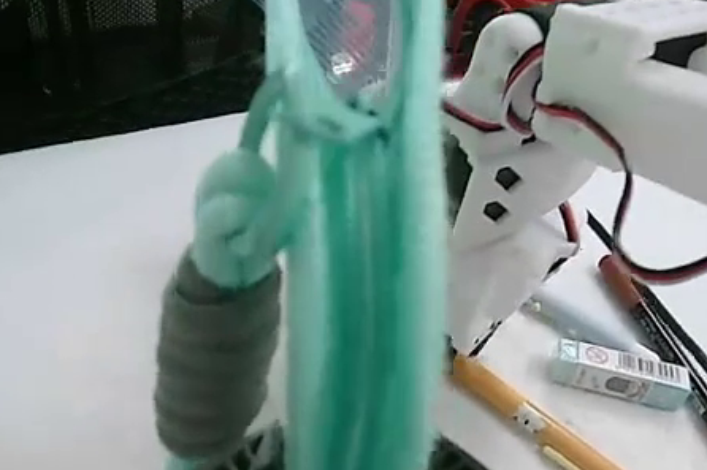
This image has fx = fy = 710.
What does the small eraser box at pixel (620, 371) measure lengthwise, in cm?

6.2 centimeters

Could you tell me the width of the small eraser box at pixel (620, 371), in cm?

2.3 centimeters

